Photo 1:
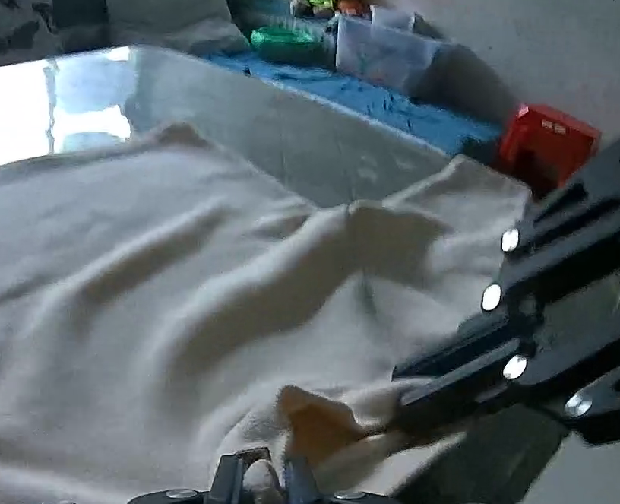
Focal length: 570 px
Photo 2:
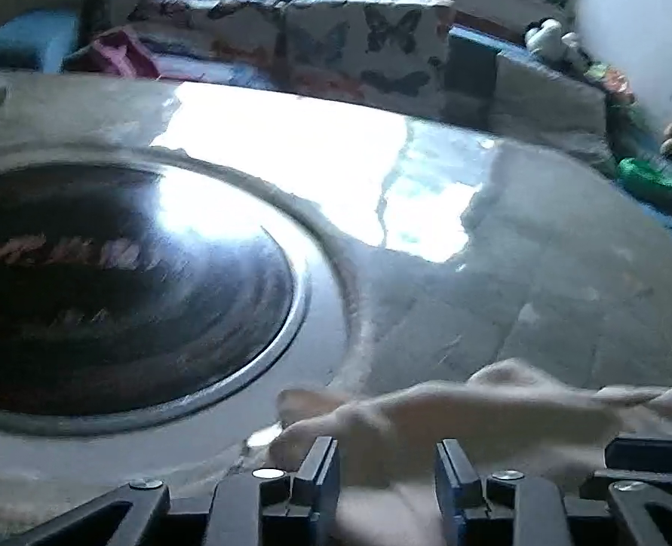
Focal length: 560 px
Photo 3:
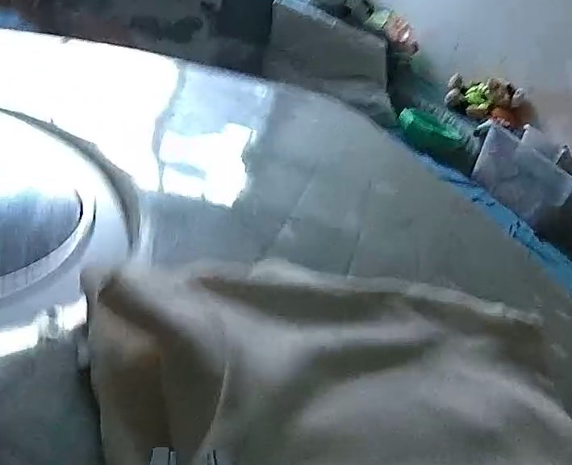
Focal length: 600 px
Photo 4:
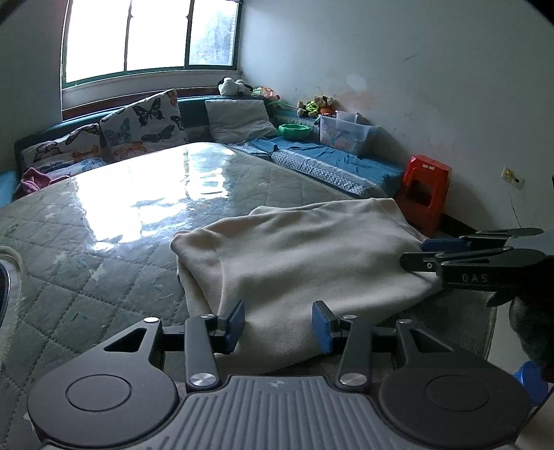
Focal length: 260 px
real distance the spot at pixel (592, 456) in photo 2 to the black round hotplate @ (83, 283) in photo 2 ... 23.8 cm
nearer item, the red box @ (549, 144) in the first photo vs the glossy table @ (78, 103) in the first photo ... The glossy table
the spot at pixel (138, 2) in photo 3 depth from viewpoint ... 187.4 cm
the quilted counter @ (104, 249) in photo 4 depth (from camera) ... 23.2 cm
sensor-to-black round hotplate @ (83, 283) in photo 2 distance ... 25.2 cm
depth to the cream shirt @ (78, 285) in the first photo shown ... 26.0 cm
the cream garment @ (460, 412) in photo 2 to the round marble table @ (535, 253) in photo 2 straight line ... 25.8 cm
